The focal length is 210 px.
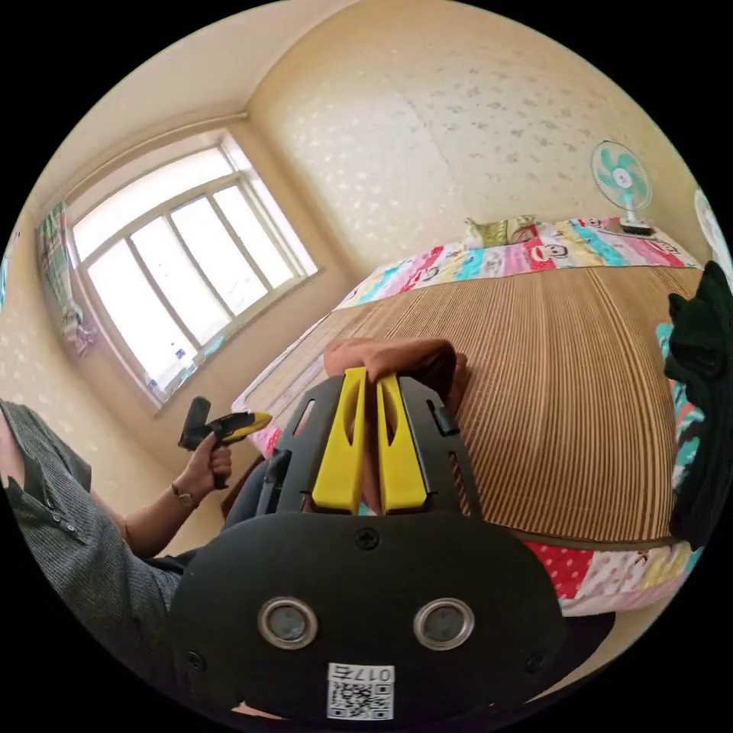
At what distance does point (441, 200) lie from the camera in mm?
1246

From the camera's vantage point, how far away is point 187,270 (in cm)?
138.2

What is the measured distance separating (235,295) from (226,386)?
87.1 cm

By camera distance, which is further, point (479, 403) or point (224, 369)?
point (224, 369)

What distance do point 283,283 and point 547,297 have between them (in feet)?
7.358

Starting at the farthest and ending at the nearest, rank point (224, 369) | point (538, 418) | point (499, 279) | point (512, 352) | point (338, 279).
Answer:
point (338, 279)
point (224, 369)
point (499, 279)
point (512, 352)
point (538, 418)

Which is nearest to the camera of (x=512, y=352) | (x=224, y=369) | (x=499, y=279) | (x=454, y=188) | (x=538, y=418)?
(x=538, y=418)

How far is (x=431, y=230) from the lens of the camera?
58.12 inches

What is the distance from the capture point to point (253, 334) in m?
1.708

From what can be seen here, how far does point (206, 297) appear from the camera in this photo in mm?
1546

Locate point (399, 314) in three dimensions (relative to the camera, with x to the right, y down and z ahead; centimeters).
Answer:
(14.5, -26.6, 93.5)

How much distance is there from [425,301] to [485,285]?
272mm

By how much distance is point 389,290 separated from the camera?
1.326 metres

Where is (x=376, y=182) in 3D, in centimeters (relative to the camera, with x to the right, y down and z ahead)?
(7.3, -162.4, 138.0)

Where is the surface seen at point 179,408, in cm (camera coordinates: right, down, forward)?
(-150.4, 27.2, 131.5)

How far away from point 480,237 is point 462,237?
1.115ft

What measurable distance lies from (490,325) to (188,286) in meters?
2.225

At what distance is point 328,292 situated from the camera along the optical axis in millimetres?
2142

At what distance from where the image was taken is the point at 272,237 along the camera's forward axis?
192.4cm

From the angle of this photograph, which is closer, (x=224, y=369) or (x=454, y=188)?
(x=454, y=188)

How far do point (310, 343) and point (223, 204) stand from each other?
1965 millimetres

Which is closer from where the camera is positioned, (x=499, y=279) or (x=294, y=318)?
(x=499, y=279)

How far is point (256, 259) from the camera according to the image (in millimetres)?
1861
